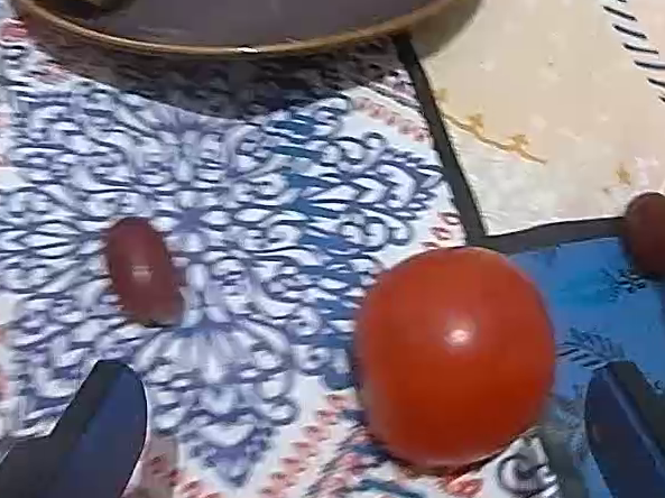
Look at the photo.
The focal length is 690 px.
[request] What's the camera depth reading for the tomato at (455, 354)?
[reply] 13.7 cm from the camera.
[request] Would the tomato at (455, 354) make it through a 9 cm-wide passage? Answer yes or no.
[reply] yes
